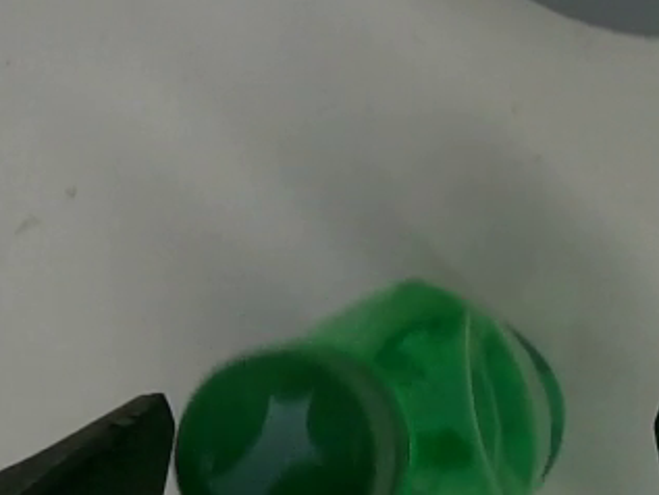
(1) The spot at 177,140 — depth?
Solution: 0.307m
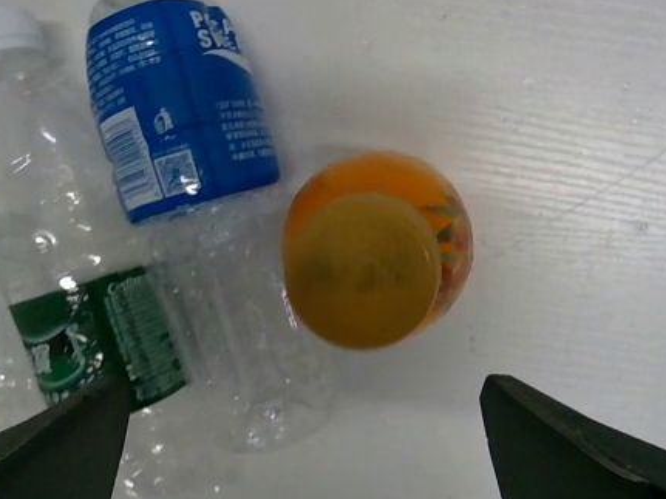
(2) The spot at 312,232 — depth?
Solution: 0.154m
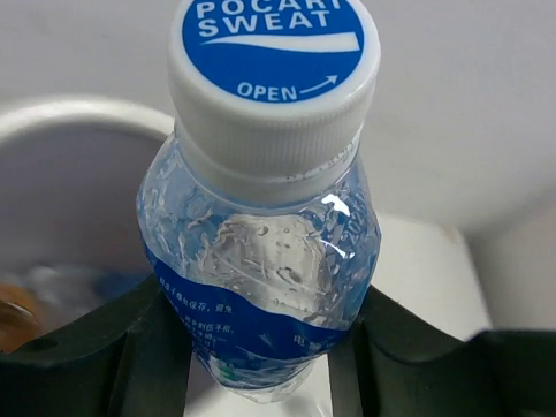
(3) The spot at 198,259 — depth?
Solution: 0.078m
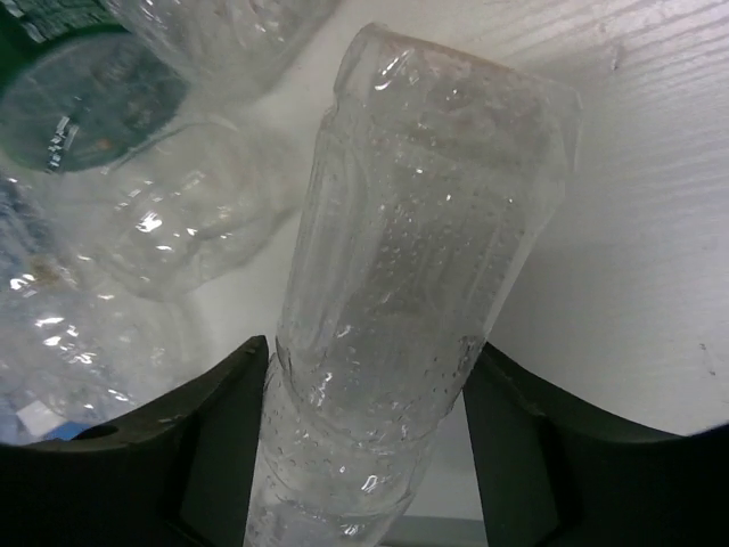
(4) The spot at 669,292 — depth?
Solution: 0.131m
